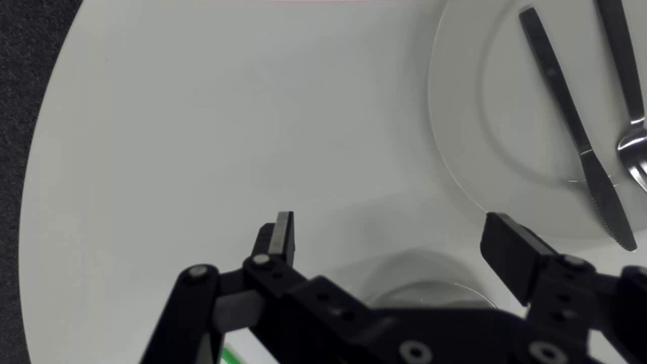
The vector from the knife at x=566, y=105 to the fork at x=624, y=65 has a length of 4.6 centimetres.
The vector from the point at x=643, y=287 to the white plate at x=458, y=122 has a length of 18.4 centimetres.
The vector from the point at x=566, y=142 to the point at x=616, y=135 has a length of 3.7 centimetres.
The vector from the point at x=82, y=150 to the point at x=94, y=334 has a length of 19.6 centimetres.
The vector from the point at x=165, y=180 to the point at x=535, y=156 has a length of 31.3 centimetres.
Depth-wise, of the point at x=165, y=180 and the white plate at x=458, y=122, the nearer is the white plate at x=458, y=122.
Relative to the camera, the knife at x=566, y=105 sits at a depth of 26.4 centimetres.
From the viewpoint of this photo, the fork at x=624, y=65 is 25.5 centimetres away.
